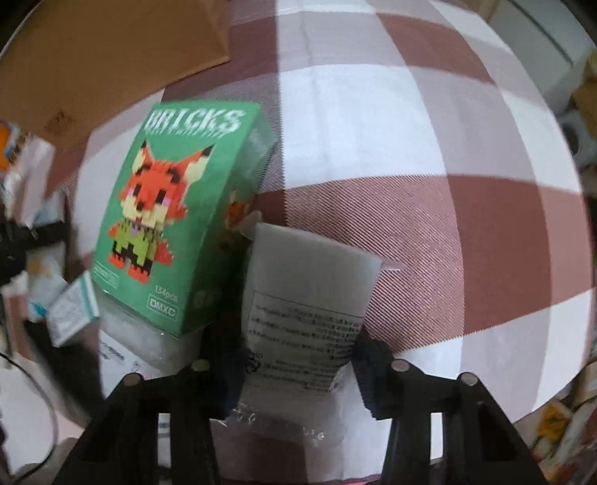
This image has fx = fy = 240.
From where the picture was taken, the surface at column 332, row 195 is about 12.4 cm away.
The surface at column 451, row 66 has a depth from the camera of 13.0 cm.
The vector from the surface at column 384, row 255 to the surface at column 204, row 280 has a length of 8.8 cm.
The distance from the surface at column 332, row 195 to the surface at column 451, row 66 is 16.7 cm.
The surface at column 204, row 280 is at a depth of 10.1 cm.
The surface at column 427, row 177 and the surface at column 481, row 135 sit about 6.9 cm from each other.
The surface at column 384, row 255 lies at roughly 11.7 cm from the camera.
